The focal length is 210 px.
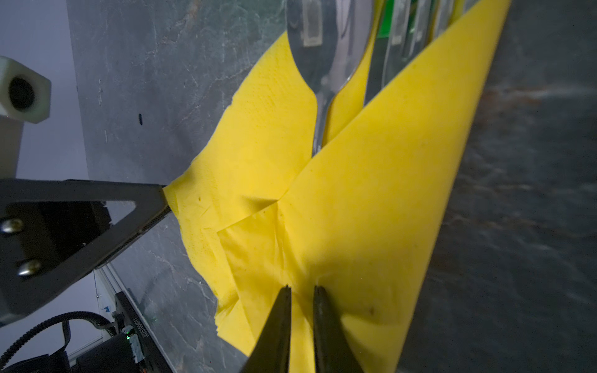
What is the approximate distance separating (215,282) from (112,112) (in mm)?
263

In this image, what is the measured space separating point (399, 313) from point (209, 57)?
0.533 ft

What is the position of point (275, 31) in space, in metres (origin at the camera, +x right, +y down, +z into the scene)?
(-0.013, -0.067, 0.101)

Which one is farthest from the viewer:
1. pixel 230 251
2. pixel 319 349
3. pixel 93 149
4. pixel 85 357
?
pixel 93 149

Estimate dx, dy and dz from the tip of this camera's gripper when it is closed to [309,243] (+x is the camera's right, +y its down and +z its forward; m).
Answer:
(0.005, -0.023, 0.001)

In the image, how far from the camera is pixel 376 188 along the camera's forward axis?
0.073m

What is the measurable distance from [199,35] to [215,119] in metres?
0.053

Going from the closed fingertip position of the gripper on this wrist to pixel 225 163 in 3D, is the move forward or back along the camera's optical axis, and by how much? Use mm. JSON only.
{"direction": "forward", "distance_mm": 36}

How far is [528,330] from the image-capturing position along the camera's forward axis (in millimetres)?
61

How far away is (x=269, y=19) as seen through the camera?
0.102m

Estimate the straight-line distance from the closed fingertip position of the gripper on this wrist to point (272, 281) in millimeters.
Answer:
20

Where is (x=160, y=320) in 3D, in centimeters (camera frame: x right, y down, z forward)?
(-17.4, 16.2, 25.6)

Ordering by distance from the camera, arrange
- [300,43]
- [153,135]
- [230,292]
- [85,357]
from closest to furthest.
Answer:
[300,43]
[230,292]
[153,135]
[85,357]

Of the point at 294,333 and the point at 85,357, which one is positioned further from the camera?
the point at 85,357

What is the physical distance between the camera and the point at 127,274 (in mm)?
324

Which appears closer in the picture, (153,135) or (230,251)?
(230,251)

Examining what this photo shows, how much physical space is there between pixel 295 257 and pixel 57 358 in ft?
1.172

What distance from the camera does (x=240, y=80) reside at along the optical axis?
0.120 meters

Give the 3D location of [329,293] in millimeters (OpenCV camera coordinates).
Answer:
(12, 46, 90)

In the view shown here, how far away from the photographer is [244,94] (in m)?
0.112

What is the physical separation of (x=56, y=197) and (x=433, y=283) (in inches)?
7.11

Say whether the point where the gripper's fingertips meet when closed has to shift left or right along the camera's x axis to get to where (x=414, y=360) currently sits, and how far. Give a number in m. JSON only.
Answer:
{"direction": "right", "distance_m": 0.044}

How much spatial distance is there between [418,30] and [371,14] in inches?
0.64

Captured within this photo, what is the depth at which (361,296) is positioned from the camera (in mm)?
80

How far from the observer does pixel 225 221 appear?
13.8cm

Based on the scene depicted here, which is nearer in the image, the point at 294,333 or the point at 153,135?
the point at 294,333

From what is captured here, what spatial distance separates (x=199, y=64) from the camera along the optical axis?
5.58 inches
